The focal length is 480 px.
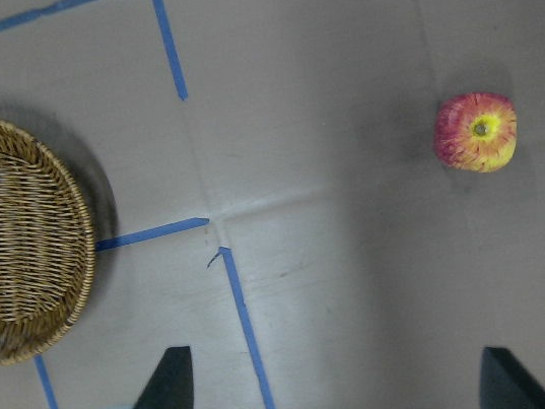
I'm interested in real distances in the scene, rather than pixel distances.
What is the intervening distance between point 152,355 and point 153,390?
414 millimetres

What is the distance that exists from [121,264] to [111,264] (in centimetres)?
1.1

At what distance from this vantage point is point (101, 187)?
0.48 metres

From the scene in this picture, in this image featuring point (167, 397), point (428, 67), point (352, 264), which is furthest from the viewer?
point (352, 264)

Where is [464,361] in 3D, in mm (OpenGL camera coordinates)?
(190, -156, -461)

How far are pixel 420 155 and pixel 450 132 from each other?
0.06 meters

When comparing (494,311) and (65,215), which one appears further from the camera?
(65,215)

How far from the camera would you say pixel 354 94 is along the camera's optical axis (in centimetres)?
44.1

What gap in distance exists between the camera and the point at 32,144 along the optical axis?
0.45 m

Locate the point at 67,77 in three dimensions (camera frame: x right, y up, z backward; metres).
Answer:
(-0.201, 0.124, -0.474)

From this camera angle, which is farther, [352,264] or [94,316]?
[94,316]

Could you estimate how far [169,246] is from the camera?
485 mm

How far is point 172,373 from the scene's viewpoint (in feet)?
0.41

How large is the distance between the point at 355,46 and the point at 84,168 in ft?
0.95

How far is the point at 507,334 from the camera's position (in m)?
0.45

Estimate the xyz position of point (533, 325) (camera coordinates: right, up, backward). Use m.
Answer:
(0.254, -0.118, -0.449)

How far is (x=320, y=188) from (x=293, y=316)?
132 millimetres

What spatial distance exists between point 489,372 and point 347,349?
14.24 inches

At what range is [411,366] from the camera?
46.9cm

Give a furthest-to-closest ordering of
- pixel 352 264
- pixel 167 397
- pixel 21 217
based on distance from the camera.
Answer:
pixel 21 217
pixel 352 264
pixel 167 397

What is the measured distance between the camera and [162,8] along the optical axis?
45.2cm

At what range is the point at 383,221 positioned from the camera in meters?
0.45
